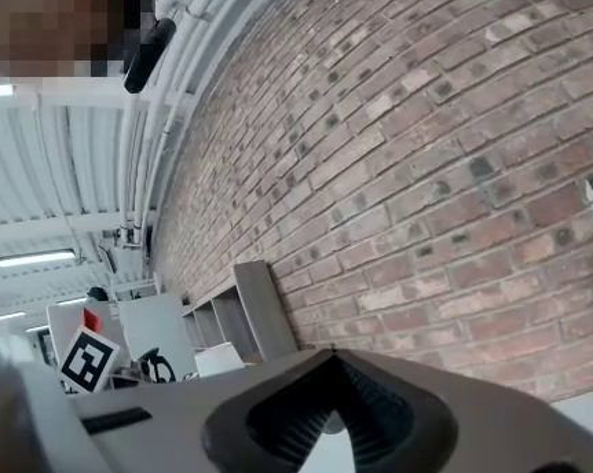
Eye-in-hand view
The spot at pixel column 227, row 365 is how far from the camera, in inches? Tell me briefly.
20.4 inches from the camera.
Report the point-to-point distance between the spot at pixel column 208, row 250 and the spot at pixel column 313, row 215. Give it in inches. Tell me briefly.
That's roughly 33.2 inches.
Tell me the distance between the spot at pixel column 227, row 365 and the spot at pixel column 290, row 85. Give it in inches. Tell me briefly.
About 34.3 inches.
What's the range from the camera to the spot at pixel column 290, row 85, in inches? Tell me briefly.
The depth is 24.5 inches.
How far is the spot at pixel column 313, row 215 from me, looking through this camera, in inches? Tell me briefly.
Looks like 23.1 inches.
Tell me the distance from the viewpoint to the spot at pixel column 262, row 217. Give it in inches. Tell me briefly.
Somewhere near 30.3 inches.
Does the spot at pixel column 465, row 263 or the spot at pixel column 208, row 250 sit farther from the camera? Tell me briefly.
That would be the spot at pixel column 208, row 250.
